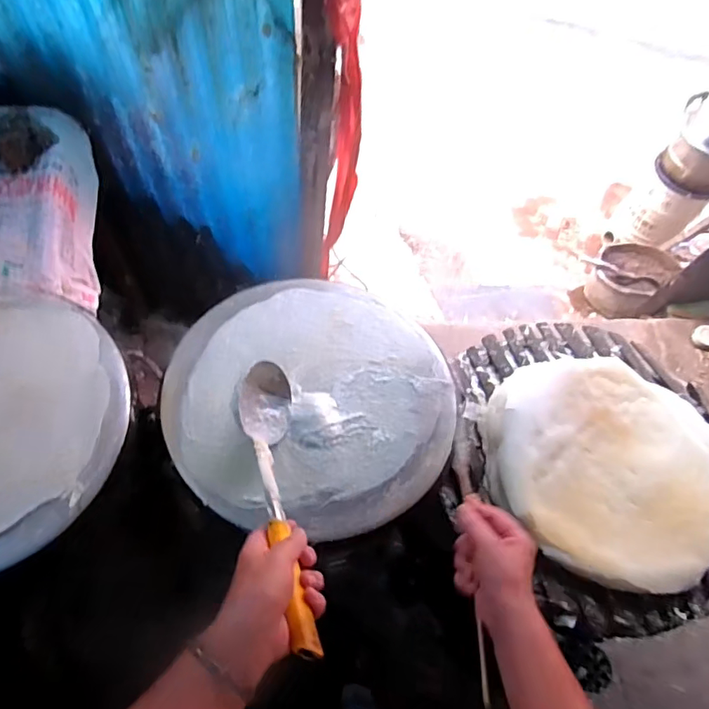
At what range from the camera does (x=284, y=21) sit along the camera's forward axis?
952 mm

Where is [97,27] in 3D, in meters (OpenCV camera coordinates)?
(-0.460, -0.563, 0.933)

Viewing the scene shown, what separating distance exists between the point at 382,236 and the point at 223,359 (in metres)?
1.711

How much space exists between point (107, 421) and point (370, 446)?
12.57 inches

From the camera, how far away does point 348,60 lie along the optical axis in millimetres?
1047

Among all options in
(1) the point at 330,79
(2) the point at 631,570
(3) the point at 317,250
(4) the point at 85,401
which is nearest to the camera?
(4) the point at 85,401

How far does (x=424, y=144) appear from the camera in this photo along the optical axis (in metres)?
2.755

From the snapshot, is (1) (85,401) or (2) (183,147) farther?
(2) (183,147)

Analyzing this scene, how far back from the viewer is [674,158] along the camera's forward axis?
2.160m

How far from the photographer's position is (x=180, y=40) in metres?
0.953

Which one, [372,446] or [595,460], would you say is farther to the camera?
[595,460]

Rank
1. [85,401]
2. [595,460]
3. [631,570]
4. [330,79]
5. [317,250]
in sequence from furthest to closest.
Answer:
[317,250] → [330,79] → [595,460] → [631,570] → [85,401]

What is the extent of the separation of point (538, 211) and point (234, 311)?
2.253m

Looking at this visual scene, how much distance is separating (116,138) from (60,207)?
279 mm

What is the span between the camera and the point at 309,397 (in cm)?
63.7

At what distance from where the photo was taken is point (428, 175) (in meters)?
2.628

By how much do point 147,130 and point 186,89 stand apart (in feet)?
0.452

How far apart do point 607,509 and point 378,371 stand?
387 mm

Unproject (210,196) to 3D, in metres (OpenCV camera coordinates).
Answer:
(-0.358, -0.369, 1.262)

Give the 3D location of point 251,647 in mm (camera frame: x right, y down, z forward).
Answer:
(-73, 209, 324)

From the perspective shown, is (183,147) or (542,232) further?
(542,232)

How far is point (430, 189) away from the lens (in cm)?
258.2

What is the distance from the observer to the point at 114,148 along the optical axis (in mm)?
1153
